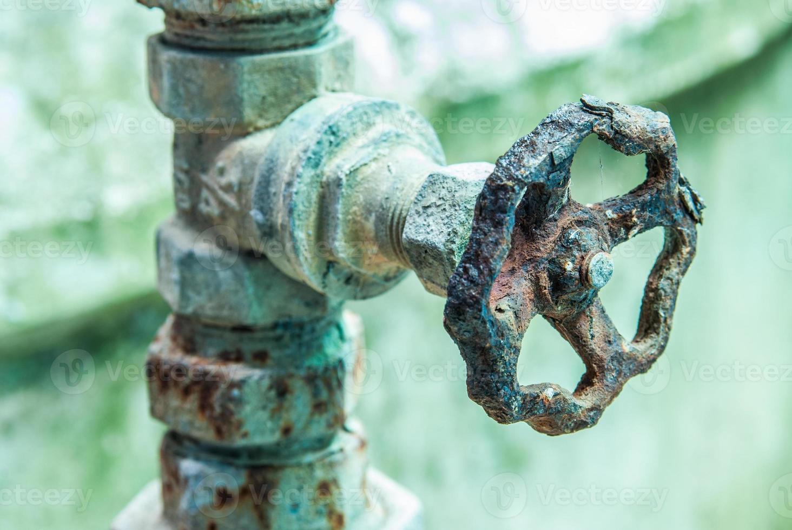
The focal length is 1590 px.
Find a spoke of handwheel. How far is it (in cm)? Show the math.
Position in the image: (595, 346)
Opposite edges: (582, 310), (610, 389)
Apparent size = sqrt((610 - 582)**2 + (389 - 310)**2) = 84 px
True size ~ 1.5 cm
Depth = focal length * true size / apparent size = 1590 * 1.5 / 84 = 28.4 cm
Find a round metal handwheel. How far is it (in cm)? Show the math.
Position in the image: (568, 265)
Opposite edges: (508, 422), (625, 105)
Apparent size = sqrt((625 - 508)**2 + (422 - 105)**2) = 338 px
True size ~ 5.9 cm
Depth = focal length * true size / apparent size = 1590 * 5.9 / 338 = 27.8 cm
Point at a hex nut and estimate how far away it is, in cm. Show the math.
Position in the image: (245, 81)
Opposite edges: (150, 90), (352, 72)
Apparent size = sqrt((352 - 150)**2 + (90 - 72)**2) = 203 px
True size ~ 4.3 cm
Depth = focal length * true size / apparent size = 1590 * 4.3 / 203 = 33.7 cm
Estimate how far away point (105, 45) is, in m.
0.436
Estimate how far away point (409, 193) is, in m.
0.310
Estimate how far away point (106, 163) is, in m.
0.426
